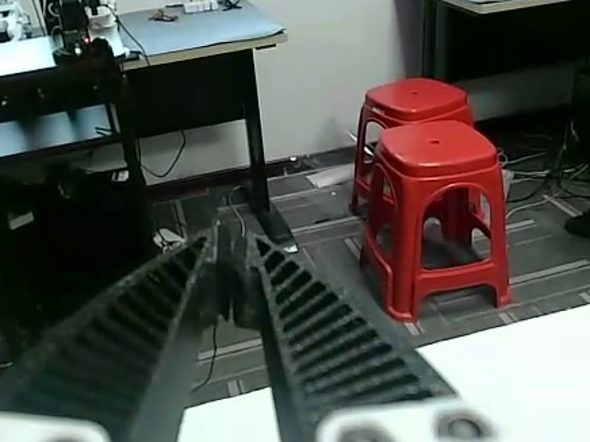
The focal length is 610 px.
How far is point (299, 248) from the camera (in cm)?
197.6
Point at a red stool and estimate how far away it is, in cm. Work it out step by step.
Location: (436, 164)
Endpoints: (426, 123), (436, 290)
Apparent size = sqrt((436 - 426)^2 + (290 - 123)^2) = 167 px
Real size ≈ 46.0 cm
Depth = focal length * real size / apparent size = 610 * 46.0 / 167 = 168.0 cm
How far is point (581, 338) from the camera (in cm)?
52.9
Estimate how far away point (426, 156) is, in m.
1.572
